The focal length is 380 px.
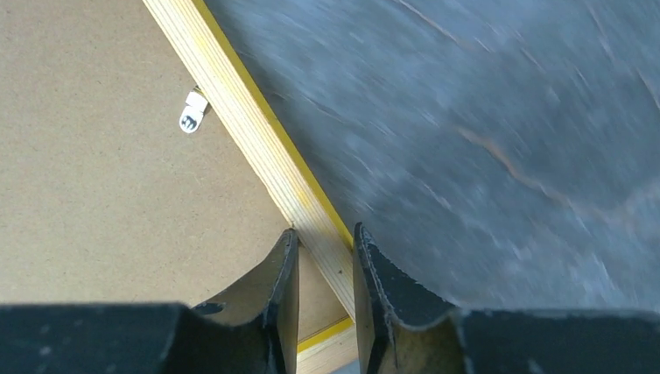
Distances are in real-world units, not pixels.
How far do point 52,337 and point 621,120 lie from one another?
0.189 metres

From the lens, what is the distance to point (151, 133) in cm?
15.4

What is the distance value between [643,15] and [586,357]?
0.169 metres

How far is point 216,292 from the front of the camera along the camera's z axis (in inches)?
6.61

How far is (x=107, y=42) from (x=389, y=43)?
11.0 centimetres

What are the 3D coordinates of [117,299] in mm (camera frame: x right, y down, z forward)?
(-95, 51, 169)

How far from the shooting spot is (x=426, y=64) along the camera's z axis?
150mm

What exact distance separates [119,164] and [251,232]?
0.201 ft

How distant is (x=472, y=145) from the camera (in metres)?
0.155

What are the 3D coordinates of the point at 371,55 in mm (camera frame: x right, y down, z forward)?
(16, -52, 150)

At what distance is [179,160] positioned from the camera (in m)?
0.157

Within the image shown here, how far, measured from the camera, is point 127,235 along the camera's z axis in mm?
162

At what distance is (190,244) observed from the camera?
0.534 ft

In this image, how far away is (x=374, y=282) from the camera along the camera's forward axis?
3.57 inches

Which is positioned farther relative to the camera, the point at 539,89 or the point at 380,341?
the point at 539,89

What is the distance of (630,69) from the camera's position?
14.7cm

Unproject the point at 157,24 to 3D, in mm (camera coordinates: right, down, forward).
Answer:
(-66, -63, 146)

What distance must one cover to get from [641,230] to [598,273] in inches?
0.99

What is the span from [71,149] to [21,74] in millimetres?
33

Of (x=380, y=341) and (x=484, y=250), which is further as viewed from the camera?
(x=484, y=250)
